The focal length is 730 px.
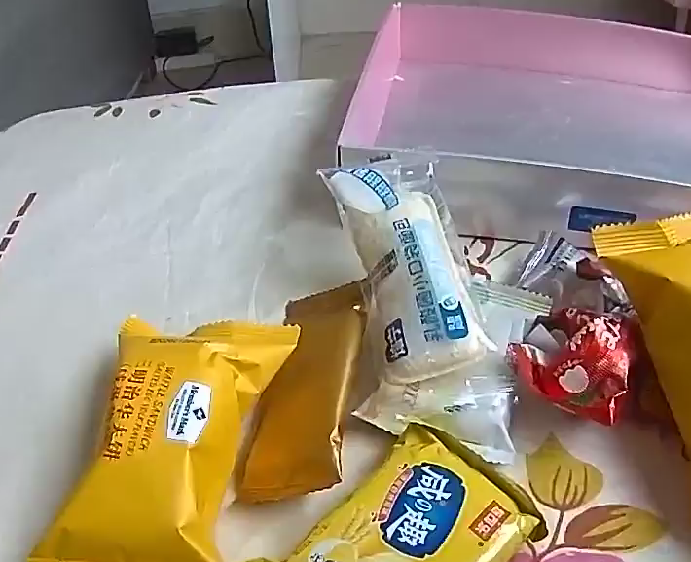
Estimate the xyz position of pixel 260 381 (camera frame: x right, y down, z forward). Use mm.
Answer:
(-31, 36, 263)

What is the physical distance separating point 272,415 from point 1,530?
0.116 metres

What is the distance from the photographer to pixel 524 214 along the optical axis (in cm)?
33.4

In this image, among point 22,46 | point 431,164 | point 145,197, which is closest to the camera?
point 431,164

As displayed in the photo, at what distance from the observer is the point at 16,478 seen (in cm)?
26.2

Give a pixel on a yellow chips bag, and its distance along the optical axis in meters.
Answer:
(403, 547), 0.212 meters

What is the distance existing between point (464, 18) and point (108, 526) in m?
0.386

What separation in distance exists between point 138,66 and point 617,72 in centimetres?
84.8

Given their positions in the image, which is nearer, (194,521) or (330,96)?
(194,521)

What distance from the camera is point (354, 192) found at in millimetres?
303

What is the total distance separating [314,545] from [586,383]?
0.114 meters

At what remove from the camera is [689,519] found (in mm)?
232

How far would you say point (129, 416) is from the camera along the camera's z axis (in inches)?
9.04

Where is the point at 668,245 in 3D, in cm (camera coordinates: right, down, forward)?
(12.0, -1.7, 25.3)

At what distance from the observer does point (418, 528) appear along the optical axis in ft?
0.712

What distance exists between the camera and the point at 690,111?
0.442 m

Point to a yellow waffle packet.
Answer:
[160, 456]

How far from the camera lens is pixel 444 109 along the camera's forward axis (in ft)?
1.439

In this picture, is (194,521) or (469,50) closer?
(194,521)

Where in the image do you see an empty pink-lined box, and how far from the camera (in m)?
[575, 116], 0.431 m
